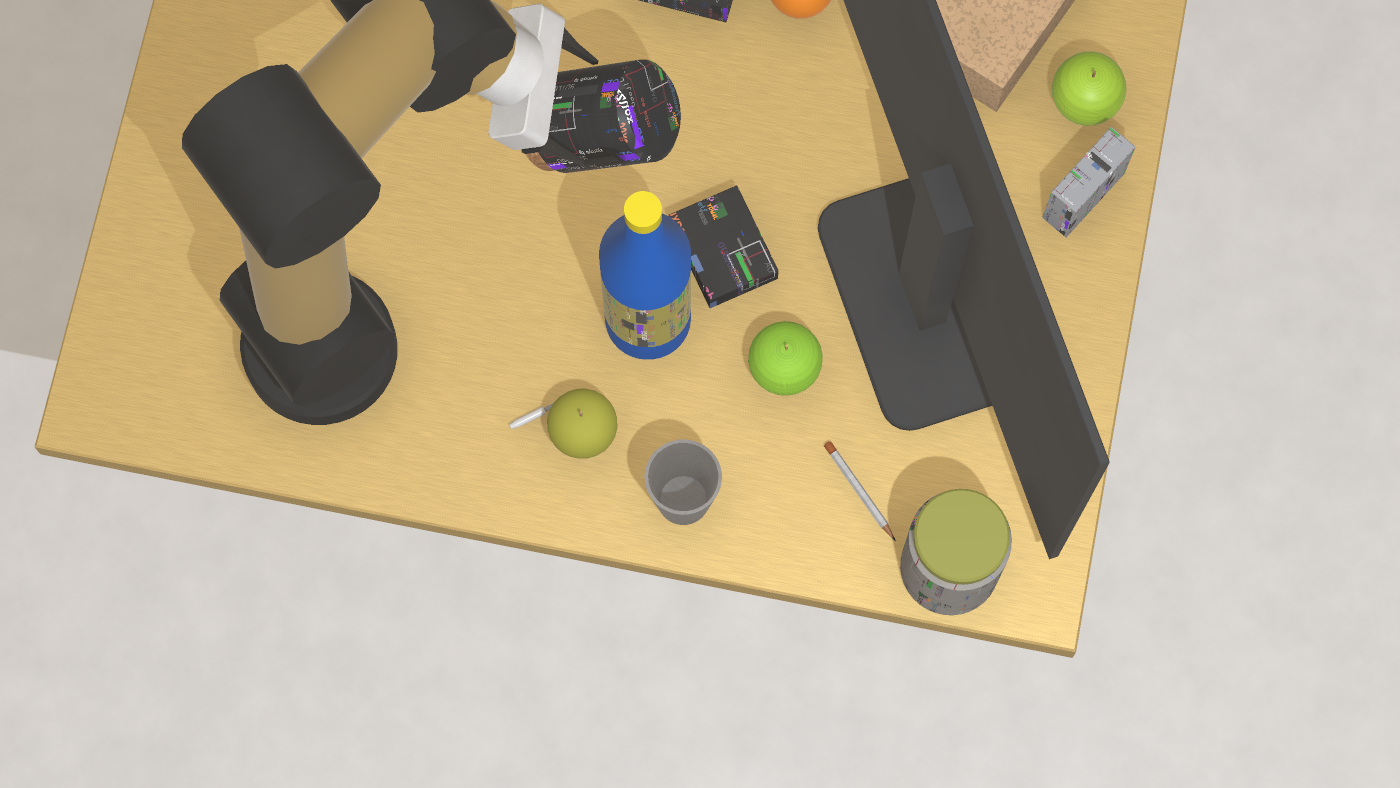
- pixel [888, 113] z-depth: 265 centimetres
- the cup at [683, 480] depth from viewpoint: 266 centimetres
- depth of the box at [1088, 182]: 266 centimetres
- the jar at [955, 551] or pixel [1345, 613] in front: the jar at [955, 551]
